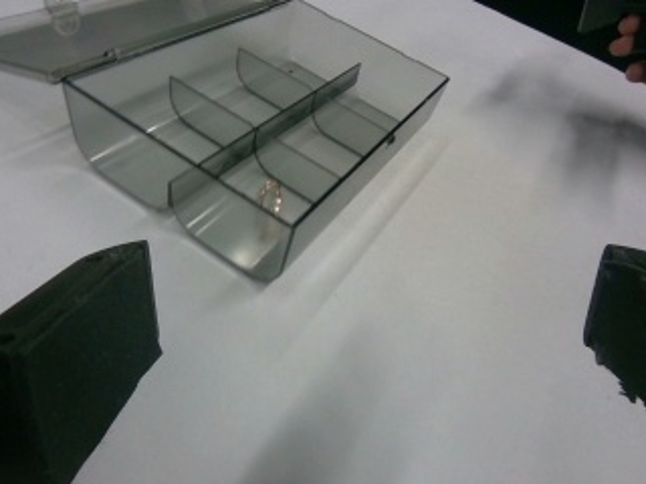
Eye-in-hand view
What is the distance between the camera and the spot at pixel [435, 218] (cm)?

25.8 cm

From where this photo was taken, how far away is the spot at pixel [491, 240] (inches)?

10.1 in

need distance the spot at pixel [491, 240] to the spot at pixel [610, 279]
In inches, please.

7.4 in

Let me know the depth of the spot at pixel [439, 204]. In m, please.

0.267 m

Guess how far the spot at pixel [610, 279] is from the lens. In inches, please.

3.0 in

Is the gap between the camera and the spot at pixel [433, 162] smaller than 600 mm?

Yes

